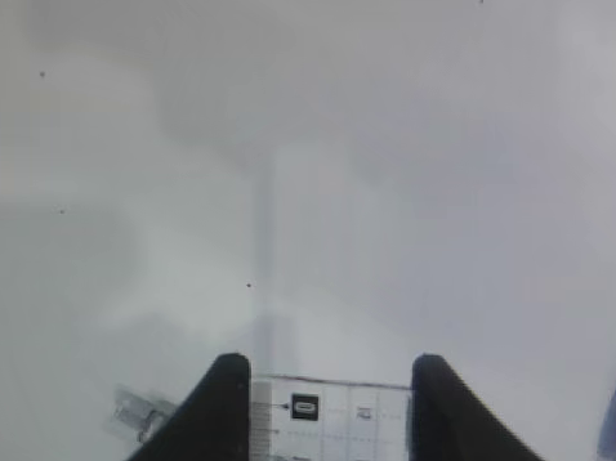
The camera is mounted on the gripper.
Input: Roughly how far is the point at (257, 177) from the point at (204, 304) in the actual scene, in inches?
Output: 1.7 in
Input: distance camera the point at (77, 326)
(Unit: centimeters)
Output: 20.5 cm
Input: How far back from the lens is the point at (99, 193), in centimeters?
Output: 20.2 cm
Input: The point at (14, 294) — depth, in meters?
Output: 0.208 m
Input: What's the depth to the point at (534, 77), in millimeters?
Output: 183 mm
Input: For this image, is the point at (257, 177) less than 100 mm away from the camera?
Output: no
